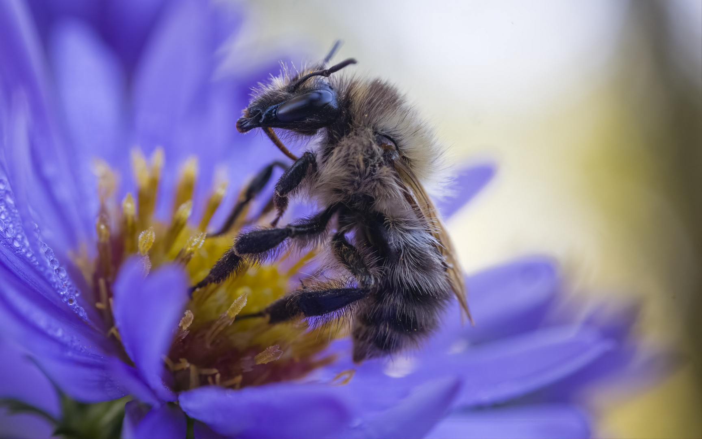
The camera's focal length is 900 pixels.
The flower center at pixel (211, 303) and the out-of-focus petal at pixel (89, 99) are 1.4 cm apart.
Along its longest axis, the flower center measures 1.3 cm.
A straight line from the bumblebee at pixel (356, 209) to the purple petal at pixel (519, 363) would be 1.0 cm long.
